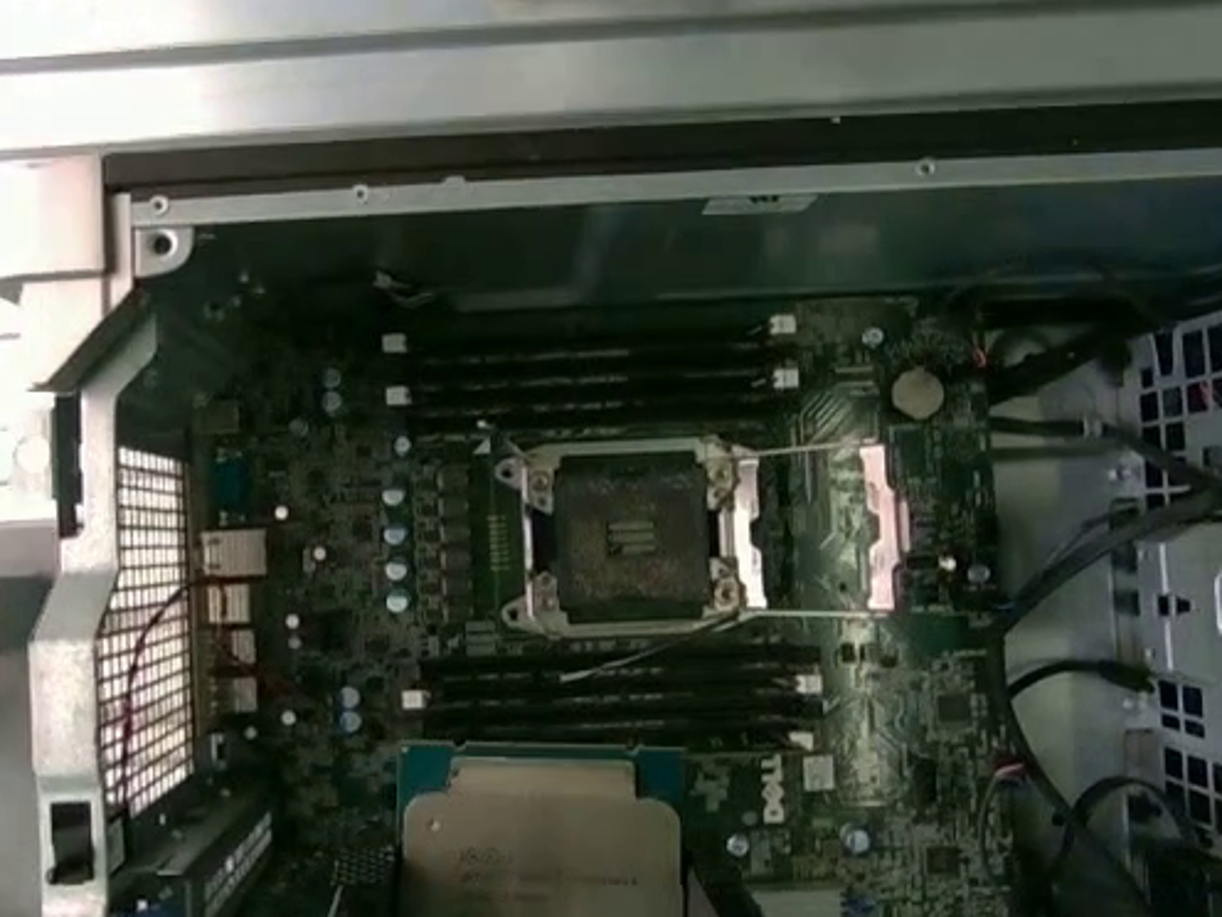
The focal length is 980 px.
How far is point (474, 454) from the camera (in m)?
0.385
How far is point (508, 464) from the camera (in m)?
0.383
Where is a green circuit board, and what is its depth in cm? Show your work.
Location: (378, 440)
Endpoints: (215, 647), (991, 647)
Span in the image = 991 − 215 = 776 px
Real span ≈ 29.9 cm
Distance = focal length × real span / span in the image = 980 × 29.9 / 776 = 37.8 cm
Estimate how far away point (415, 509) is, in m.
0.383
